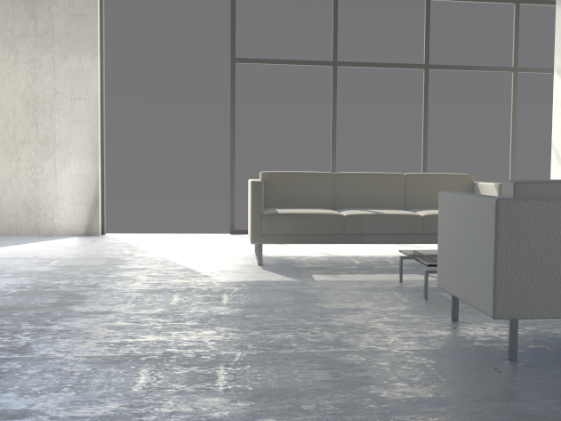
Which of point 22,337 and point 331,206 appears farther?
point 331,206

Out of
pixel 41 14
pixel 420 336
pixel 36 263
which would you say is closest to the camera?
pixel 420 336

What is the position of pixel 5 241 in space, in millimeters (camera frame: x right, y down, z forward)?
(-2406, 276, 7168)

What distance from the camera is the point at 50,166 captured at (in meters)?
7.76

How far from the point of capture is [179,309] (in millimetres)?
3866

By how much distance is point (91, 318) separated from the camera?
12.0 feet

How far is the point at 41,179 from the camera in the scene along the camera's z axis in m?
7.76

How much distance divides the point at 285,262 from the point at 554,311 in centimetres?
311

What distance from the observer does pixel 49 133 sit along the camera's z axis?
7740 mm

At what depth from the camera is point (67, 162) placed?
7.76m

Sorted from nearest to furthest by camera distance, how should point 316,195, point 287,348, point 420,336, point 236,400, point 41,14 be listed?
1. point 236,400
2. point 287,348
3. point 420,336
4. point 316,195
5. point 41,14

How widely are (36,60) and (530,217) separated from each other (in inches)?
238

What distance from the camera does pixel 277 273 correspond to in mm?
5140

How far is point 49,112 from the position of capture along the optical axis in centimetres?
773

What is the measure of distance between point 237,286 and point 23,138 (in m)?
3.97

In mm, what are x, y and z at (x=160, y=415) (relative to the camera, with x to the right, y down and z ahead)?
(-333, 572, 2232)

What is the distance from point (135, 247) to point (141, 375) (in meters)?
4.11

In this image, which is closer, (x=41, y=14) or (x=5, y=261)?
(x=5, y=261)

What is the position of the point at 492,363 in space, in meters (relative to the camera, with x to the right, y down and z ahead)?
(0.76, 0.55, 2.78)

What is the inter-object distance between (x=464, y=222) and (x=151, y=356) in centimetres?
132

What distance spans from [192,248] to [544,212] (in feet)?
13.9

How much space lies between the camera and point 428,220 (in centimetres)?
559

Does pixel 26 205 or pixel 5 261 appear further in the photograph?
pixel 26 205
